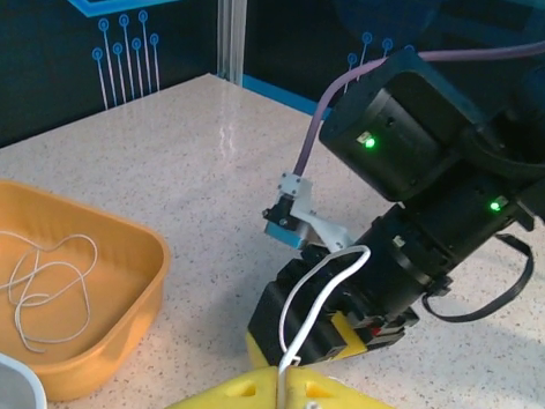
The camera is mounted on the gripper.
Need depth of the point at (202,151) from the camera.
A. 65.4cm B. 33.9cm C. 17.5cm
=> A
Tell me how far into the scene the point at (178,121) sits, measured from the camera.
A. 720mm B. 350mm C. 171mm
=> A
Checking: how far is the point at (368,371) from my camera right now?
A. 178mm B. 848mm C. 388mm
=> C
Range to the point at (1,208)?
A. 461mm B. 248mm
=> A
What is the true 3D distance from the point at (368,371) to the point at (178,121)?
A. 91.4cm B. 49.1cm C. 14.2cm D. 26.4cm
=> B
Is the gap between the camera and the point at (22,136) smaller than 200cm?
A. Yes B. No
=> A
